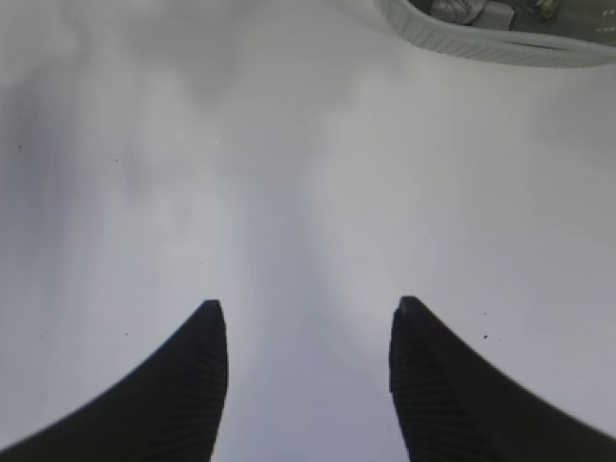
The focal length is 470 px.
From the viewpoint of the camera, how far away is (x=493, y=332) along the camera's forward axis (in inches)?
12.00

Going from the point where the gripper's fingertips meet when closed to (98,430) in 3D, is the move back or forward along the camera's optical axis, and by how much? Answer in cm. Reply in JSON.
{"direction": "back", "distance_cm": 5.5}

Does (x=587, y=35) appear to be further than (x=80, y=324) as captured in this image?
No

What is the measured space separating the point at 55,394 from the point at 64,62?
223 millimetres

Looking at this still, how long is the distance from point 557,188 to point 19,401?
385 mm

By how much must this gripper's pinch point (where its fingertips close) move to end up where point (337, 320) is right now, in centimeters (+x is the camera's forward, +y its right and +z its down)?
(18.9, 1.9, 4.5)

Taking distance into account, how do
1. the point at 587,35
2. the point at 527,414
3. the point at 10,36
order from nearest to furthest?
the point at 527,414 → the point at 587,35 → the point at 10,36

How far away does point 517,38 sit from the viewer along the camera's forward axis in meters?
0.199

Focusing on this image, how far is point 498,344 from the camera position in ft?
1.002

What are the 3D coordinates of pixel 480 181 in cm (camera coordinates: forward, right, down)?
(29.6, 10.7, -2.0)

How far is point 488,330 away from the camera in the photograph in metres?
0.305

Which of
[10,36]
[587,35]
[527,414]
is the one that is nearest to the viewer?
[527,414]

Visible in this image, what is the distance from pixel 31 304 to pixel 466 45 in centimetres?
31.2

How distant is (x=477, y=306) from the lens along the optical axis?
30.4 centimetres

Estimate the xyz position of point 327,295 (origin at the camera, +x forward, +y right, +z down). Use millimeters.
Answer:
(309, 12, 54)

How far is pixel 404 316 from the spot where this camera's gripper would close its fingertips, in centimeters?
2.7

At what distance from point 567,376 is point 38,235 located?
0.357 metres

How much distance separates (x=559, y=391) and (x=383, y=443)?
11.8 cm

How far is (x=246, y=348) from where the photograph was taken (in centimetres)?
31.5

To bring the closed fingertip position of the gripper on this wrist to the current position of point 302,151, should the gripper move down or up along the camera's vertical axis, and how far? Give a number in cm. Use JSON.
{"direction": "up", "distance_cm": 6.4}

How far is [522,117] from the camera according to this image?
0.291 m

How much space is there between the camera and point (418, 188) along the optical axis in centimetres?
29.9

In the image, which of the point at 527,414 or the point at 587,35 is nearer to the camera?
the point at 527,414

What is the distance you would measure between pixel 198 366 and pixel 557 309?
276 millimetres

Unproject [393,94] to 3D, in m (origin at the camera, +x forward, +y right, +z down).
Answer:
(0.294, 0.052, -0.073)

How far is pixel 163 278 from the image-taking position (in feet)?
1.030

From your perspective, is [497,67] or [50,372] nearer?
[497,67]
